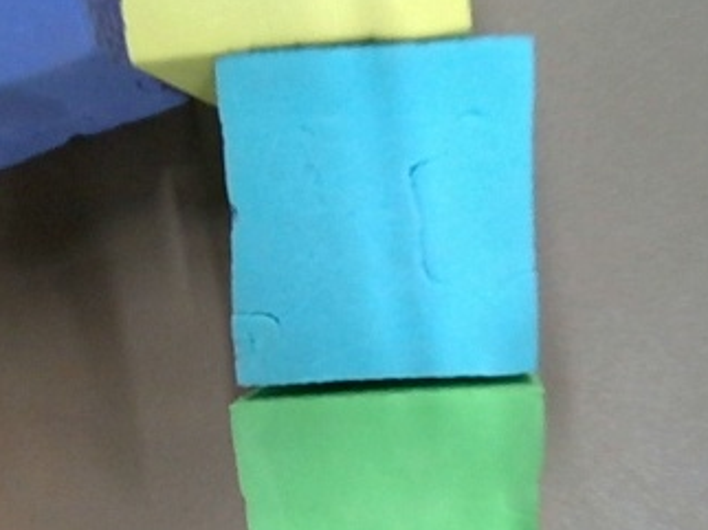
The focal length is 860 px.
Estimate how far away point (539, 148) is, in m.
0.21
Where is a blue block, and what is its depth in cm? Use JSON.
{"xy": [381, 163], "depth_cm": 15.6}
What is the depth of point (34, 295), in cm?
22.1
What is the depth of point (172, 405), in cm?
22.5
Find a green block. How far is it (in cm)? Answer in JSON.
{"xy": [390, 493], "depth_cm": 16.6}
